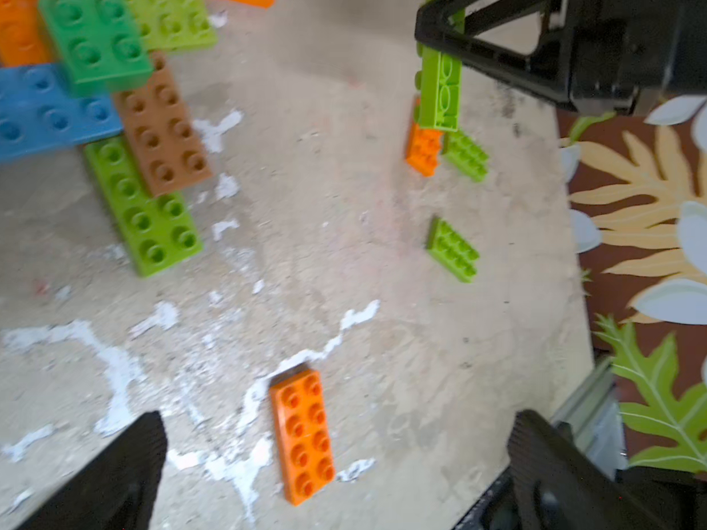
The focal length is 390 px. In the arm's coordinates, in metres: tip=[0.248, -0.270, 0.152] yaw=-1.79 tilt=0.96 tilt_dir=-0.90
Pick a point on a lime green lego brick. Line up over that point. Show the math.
Lime green lego brick: at (155, 223)
Going straight down, the gripper lands at: (163, 370)
Offset right in the image ~ -0.015 m
Offset up in the image ~ 0.066 m
Image right, in the arm's axes = (cos(yaw), sin(yaw)) = (cos(-1.79), sin(-1.79)) = (-0.217, -0.976)
Image up, in the arm's axes = (-sin(yaw), cos(yaw)) = (0.976, -0.217)
Move = offset right * image right + offset up * image up = -0.015 * (-0.217, -0.976) + 0.066 * (0.976, -0.217) = (0.068, 0.000) m
Goal = tip + move = (0.248, -0.270) + (0.068, 0.000) = (0.316, -0.270) m
Distance to move = sqrt(0.068**2 + 0.000**2) = 0.068 m
Already lined up (within 0.02 m)? 0.068 >= 0.02, so no
